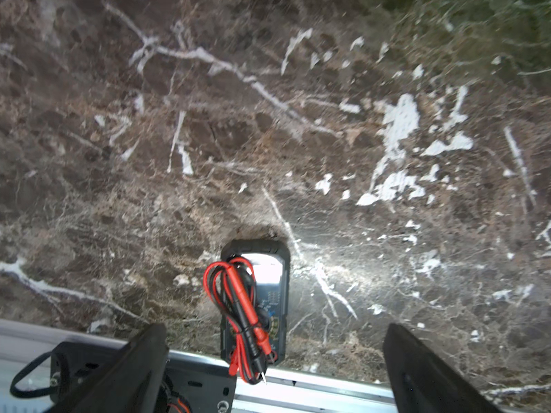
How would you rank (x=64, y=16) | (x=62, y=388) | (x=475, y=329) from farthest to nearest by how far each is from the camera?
(x=475, y=329) → (x=62, y=388) → (x=64, y=16)

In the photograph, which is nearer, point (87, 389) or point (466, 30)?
point (87, 389)

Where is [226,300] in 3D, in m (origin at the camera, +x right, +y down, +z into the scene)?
(-0.044, 0.079, 0.208)

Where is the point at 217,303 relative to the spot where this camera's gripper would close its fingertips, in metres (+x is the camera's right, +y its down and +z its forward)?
(-0.049, 0.027, 0.101)

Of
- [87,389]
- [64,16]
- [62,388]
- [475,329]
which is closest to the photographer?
[87,389]

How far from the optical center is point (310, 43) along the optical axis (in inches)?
8.04

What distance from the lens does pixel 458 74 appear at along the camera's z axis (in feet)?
0.695

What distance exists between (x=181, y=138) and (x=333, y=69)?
15.1cm

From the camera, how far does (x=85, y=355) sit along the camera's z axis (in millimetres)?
246

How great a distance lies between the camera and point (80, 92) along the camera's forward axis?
20.7 centimetres

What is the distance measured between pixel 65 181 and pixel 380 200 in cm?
30.7

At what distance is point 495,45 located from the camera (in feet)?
0.683

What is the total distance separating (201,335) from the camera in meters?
0.254

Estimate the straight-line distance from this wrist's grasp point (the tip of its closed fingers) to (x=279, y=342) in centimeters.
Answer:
14.9

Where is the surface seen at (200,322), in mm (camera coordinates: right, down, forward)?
(-82, 118, 251)

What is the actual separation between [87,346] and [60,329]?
0.112 ft

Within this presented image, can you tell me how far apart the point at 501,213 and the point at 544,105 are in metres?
0.100

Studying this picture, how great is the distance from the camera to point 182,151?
21.9 centimetres

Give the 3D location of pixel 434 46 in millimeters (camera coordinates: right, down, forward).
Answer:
(142, -134, 207)

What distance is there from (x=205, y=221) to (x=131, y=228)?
2.92 inches

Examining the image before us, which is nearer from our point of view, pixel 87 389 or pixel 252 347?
pixel 87 389

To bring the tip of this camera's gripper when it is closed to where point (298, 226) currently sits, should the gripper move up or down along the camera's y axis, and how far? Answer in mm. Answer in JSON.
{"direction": "up", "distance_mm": 31}

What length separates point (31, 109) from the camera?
20.9cm

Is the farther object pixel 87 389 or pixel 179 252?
pixel 179 252

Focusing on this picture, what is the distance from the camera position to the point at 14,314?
24.5 cm

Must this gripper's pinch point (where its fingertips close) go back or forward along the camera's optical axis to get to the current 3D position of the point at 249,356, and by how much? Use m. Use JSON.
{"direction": "forward", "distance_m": 0.108}

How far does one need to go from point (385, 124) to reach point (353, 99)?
0.125 feet
